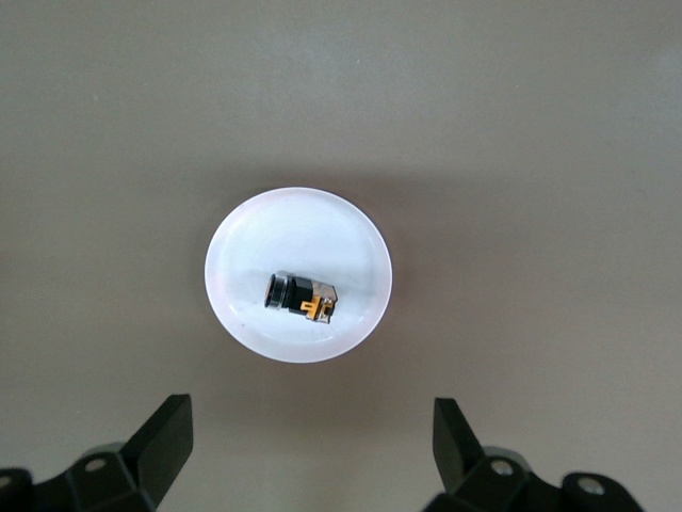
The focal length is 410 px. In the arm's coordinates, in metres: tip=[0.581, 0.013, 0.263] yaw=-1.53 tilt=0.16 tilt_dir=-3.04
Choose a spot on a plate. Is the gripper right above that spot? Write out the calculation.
Plate: pixel (309, 234)
Where the gripper would land: (327, 245)
Offset right in the picture ~ -0.018 m
Offset up in the picture ~ 0.012 m
Picture right, in the arm's axes = (cos(yaw), sin(yaw)) = (cos(-1.53), sin(-1.53)) = (0.041, -0.999)
Picture up, in the arm's axes = (-sin(yaw), cos(yaw)) = (0.999, 0.041)
Move = offset right * picture right + offset up * picture up = -0.018 * (0.041, -0.999) + 0.012 * (0.999, 0.041) = (0.011, 0.018) m
New position = tip + move = (0.581, 0.013) + (0.011, 0.018) = (0.592, 0.031) m
Distance to move = sqrt(0.011**2 + 0.018**2) = 0.021 m
Lined up (within 0.02 m)? 0.021 >= 0.02, so no
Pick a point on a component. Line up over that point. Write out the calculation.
Component: pixel (309, 298)
Where the gripper would land: (327, 245)
Offset right in the picture ~ -0.018 m
Offset up in the picture ~ -0.043 m
Picture right, in the arm's axes = (cos(yaw), sin(yaw)) = (cos(-1.53), sin(-1.53)) = (0.041, -0.999)
Picture up, in the arm's axes = (-sin(yaw), cos(yaw)) = (0.999, 0.041)
Move = offset right * picture right + offset up * picture up = -0.018 * (0.041, -0.999) + (-0.043) * (0.999, 0.041) = (-0.044, 0.016) m
New position = tip + move = (0.581, 0.013) + (-0.044, 0.016) = (0.537, 0.029) m
Distance to move = sqrt((-0.044)**2 + 0.016**2) = 0.047 m
Already lined up (within 0.02 m)? 0.047 >= 0.02, so no
